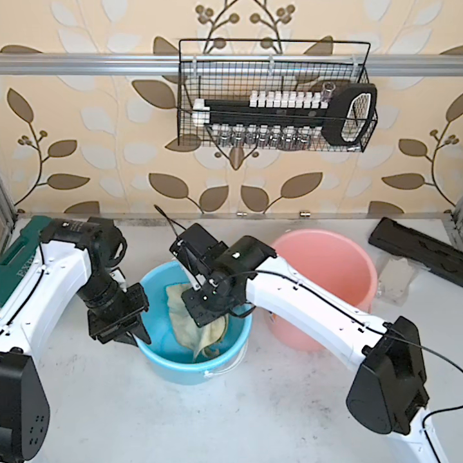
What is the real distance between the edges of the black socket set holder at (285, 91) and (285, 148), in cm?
10.7
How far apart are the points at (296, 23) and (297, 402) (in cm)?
71.7
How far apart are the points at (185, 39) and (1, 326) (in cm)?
63.7
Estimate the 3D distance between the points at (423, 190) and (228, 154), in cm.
51.3
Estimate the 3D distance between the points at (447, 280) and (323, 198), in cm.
35.1
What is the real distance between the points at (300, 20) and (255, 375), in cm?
68.3
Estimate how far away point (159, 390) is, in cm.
93.4
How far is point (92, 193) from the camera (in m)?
1.205
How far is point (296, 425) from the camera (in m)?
0.876
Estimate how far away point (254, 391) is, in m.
0.930
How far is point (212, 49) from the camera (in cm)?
92.6
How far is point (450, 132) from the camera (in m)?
1.071
